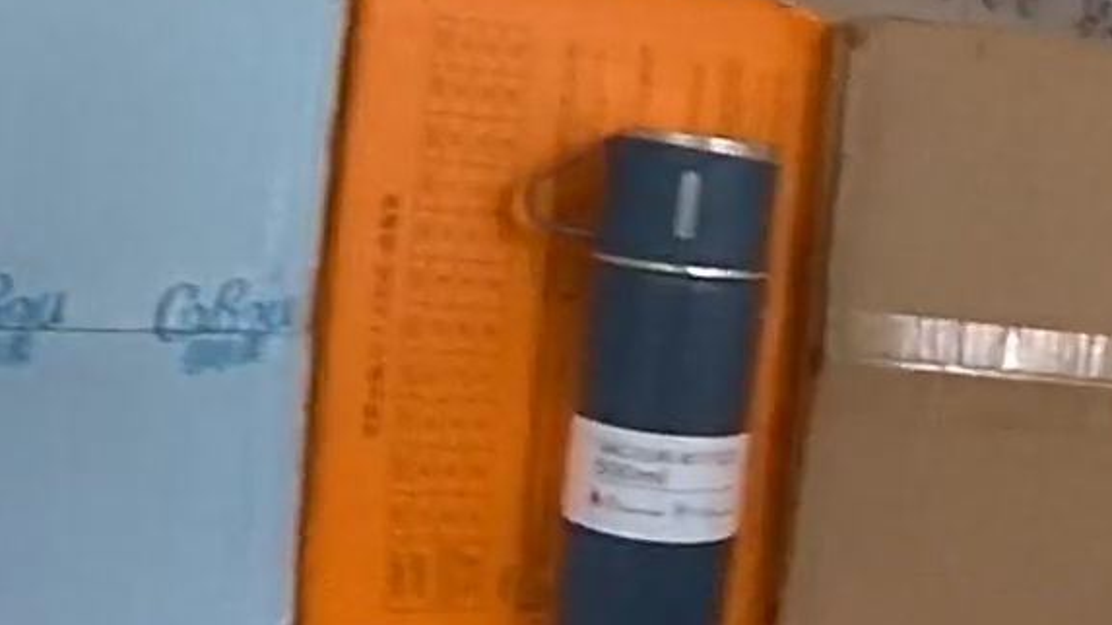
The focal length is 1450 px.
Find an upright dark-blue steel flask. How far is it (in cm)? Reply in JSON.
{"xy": [662, 441], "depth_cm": 52.3}
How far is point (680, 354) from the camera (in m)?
0.521
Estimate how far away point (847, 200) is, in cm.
59.2
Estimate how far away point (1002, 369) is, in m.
0.611
